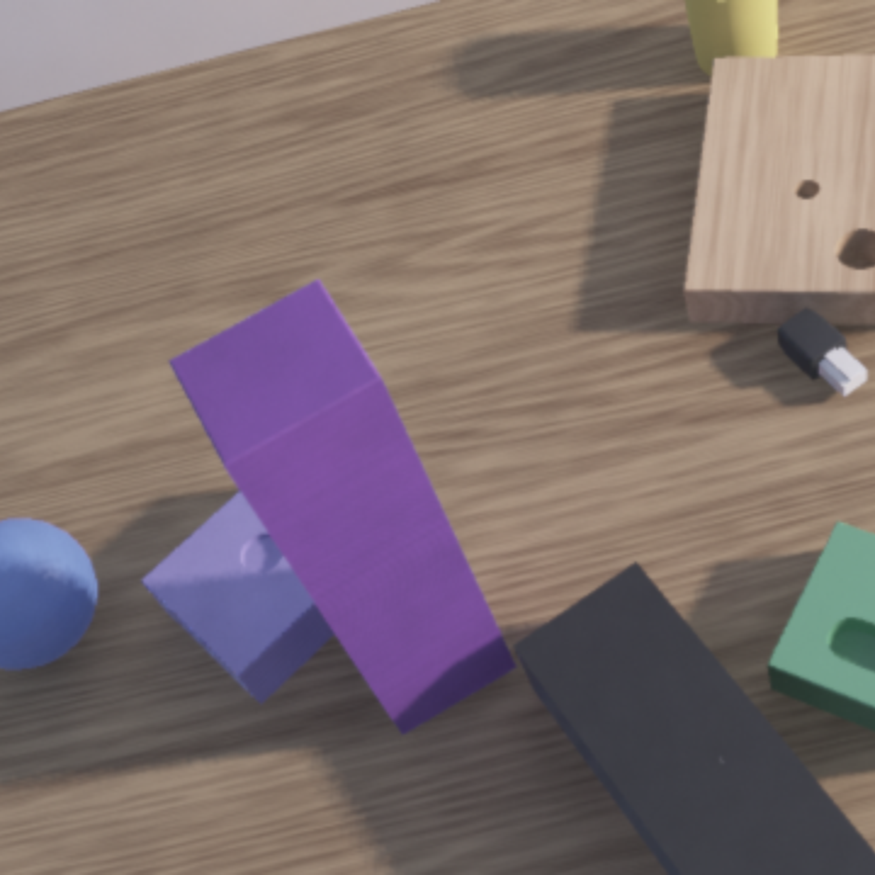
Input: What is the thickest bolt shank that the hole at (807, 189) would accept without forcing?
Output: roughly 0.010 m
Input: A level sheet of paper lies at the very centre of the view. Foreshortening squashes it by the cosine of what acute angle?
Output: roughly 35 deg
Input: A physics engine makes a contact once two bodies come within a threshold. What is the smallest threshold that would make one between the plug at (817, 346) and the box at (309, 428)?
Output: roughly 0.155 m
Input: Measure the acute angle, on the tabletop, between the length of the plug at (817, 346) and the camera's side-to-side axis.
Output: roughly 57 deg
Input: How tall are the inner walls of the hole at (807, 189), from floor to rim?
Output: roughly 0.010 m
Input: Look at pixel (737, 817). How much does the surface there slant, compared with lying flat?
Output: roughly 0 deg
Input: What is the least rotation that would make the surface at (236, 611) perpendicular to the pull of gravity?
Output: roughly 0 deg
